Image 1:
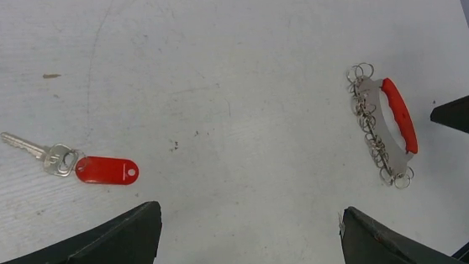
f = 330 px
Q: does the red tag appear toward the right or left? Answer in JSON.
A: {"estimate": "left"}
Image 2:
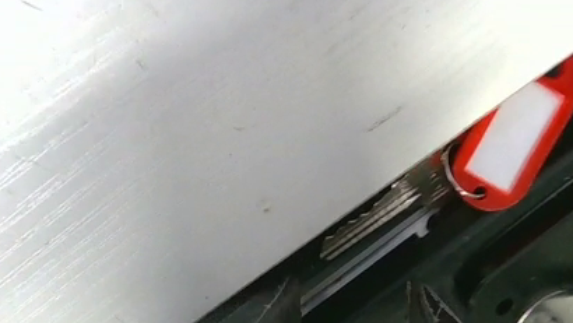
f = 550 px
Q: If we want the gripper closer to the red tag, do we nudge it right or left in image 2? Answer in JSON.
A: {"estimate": "right"}
